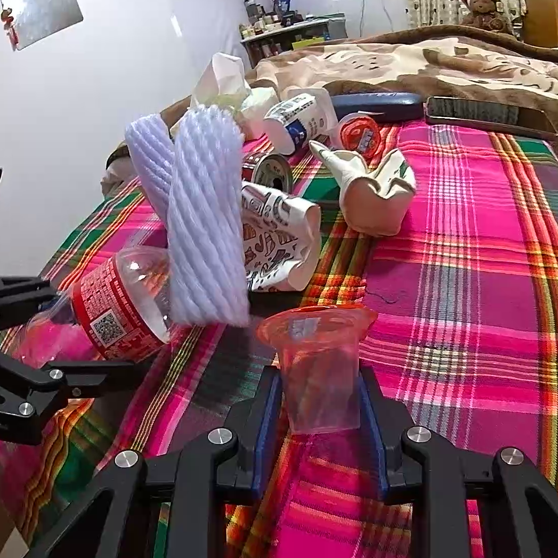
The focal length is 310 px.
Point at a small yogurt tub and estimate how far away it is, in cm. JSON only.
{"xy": [301, 114], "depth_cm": 26.7}
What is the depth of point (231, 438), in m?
0.076
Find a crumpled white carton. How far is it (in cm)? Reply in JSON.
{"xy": [372, 191], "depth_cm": 15.2}
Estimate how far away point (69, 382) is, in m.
0.110
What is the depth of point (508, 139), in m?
0.242
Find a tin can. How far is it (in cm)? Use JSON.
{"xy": [273, 170], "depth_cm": 21.2}
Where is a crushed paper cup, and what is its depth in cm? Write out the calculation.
Location: (281, 242)
Edges: (280, 191), (282, 291)
Size in the image = sqrt((282 - 280)**2 + (291 - 191)**2) = 100 px
Real size ~ 5.4 cm
Depth = focal length * real size / size in the image = 310 * 5.4 / 100 = 16.7 cm
